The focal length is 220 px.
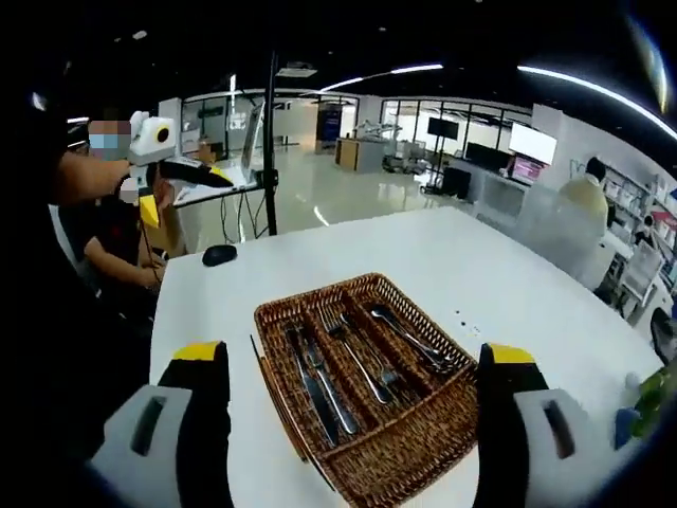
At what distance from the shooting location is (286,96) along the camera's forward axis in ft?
17.562

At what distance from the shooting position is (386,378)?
0.956 ft

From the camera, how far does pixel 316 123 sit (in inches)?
237.49

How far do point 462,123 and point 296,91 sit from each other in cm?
476.8

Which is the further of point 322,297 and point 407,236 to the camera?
point 407,236

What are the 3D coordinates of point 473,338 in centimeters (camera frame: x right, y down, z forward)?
(25.0, 18.6, 38.0)

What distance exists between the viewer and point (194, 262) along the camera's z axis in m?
0.504

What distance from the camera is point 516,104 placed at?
342.9 centimetres

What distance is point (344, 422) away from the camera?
0.229m

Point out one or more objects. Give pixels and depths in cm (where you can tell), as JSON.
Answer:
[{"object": "black mouse", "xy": [219, 254], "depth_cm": 51.6}, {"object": "tripod pole", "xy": [270, 148], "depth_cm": 71.5}, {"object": "brown wicker basket", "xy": [421, 468]}, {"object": "thin dark stick", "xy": [275, 400], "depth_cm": 24.9}]

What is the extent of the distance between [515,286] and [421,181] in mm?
4904

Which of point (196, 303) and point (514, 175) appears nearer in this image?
point (196, 303)

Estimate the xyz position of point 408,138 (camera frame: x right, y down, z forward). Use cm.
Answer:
(160.6, -302.0, 553.8)

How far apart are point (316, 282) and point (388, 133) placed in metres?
5.891

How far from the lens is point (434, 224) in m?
0.818

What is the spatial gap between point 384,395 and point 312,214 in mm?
2812

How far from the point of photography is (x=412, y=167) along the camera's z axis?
5394 mm

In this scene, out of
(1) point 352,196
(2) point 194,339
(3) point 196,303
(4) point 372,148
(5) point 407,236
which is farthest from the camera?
(4) point 372,148
